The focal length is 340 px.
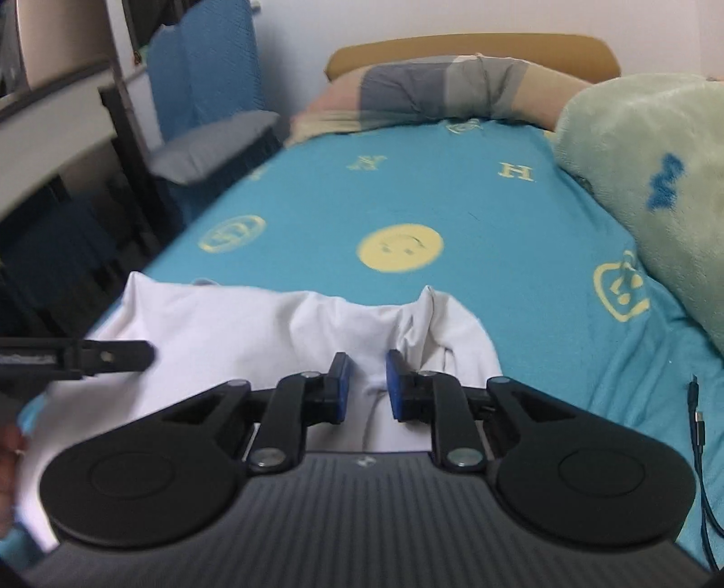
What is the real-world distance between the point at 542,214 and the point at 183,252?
15.24 inches

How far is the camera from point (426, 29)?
770mm

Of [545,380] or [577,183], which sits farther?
[577,183]

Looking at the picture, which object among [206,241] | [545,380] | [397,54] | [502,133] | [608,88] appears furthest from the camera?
[397,54]

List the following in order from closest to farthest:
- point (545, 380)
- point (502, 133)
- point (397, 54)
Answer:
point (545, 380), point (502, 133), point (397, 54)

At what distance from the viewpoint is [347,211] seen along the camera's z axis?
1.118 ft

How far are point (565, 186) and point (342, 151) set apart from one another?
32.6 cm

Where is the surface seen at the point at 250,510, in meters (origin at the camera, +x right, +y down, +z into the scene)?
(-0.018, 0.036, 0.041)

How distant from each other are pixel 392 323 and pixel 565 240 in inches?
7.81

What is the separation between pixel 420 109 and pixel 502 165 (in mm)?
242

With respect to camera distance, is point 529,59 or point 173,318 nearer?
point 173,318

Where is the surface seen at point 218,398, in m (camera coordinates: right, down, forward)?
(-0.039, 0.032, 0.079)

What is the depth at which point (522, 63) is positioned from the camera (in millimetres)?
475

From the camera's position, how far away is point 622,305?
0.189 meters

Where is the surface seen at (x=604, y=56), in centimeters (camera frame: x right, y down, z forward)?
(63.1, -59.3, 57.4)

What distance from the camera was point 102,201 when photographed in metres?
1.024

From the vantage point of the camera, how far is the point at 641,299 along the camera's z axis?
0.581ft

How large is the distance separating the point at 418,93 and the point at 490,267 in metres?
0.432

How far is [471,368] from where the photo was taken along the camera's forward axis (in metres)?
0.129

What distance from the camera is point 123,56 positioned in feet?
3.688

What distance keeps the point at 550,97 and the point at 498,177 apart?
0.878 feet

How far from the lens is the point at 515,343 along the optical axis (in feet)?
0.600

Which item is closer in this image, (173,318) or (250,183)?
(173,318)
